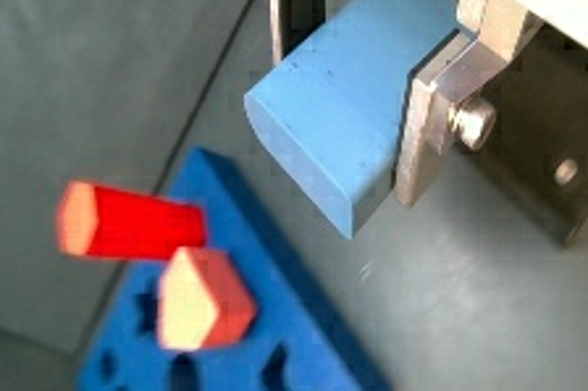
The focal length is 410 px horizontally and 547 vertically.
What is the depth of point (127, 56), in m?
0.410
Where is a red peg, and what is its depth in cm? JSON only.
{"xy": [93, 221], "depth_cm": 27.1}
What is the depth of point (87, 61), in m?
0.405
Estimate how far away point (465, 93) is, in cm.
10.6
